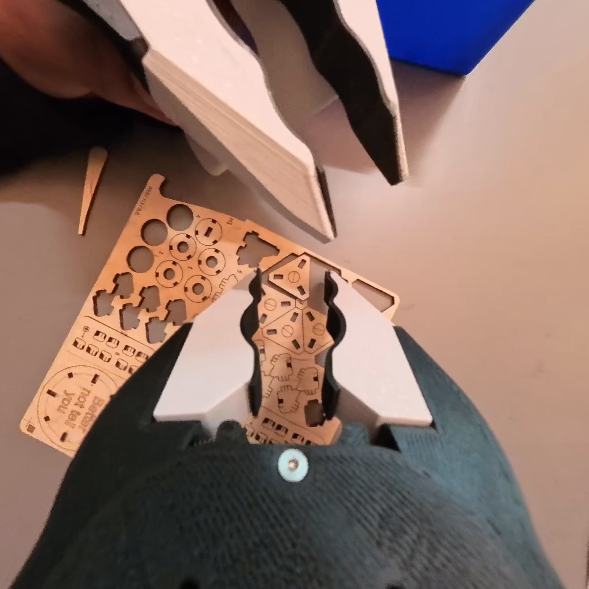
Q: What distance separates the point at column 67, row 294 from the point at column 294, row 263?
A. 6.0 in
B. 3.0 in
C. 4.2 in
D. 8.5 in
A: A
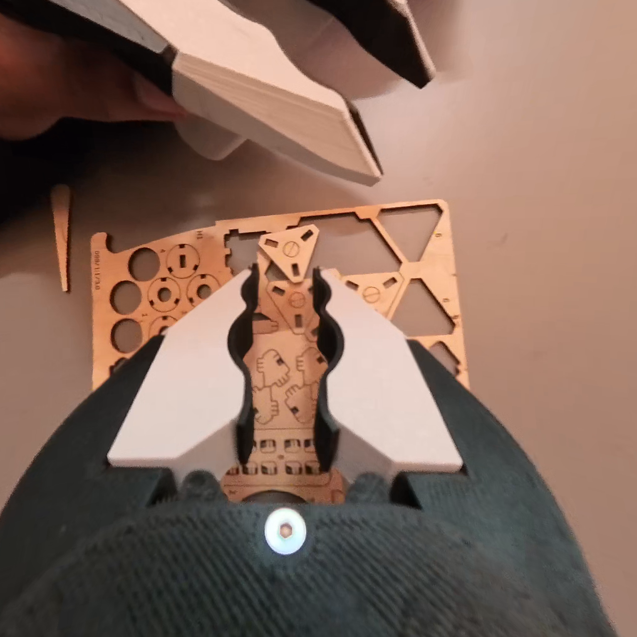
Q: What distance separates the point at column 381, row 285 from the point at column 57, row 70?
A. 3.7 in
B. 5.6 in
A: B
